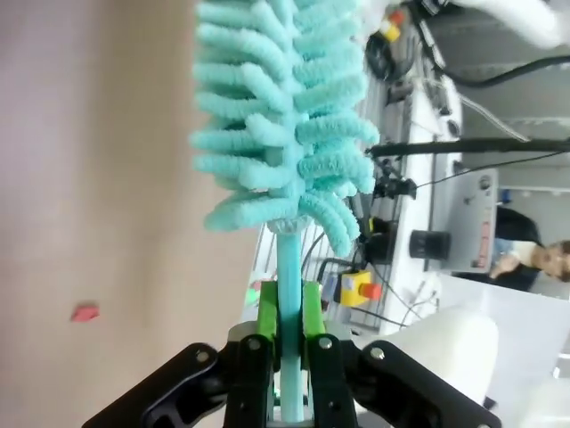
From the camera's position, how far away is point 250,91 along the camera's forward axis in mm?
104

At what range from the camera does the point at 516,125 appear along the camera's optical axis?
2155mm

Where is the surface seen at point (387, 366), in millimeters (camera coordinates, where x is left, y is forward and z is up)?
(-33, 95, -48)

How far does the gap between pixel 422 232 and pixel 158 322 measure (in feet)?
2.425

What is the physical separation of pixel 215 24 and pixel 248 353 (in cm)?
11.4

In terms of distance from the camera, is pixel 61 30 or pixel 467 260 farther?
pixel 467 260

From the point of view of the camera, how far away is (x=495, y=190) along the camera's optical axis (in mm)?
875

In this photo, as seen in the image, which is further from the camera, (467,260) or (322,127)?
(467,260)

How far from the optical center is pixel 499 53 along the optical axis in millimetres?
2350

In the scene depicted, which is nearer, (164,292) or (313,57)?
(313,57)

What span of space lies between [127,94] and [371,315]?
0.725m

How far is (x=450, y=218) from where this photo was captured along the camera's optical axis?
3.293 ft

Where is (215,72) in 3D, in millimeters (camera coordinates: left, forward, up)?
(24, 100, 50)

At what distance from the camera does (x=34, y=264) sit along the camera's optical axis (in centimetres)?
19.1

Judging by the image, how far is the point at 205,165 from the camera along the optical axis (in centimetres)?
10.7

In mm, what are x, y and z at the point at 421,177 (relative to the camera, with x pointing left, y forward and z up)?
(-396, 882, 120)

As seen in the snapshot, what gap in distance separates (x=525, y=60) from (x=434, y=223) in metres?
2.598

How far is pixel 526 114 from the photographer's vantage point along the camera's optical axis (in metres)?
2.101

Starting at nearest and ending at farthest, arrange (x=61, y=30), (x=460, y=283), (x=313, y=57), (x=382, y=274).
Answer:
(x=313, y=57), (x=61, y=30), (x=460, y=283), (x=382, y=274)

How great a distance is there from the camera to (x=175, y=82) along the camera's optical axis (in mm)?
276

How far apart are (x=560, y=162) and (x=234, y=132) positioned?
278.9 cm

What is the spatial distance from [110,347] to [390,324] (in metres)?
0.695

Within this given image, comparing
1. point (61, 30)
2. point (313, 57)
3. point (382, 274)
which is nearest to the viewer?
point (313, 57)
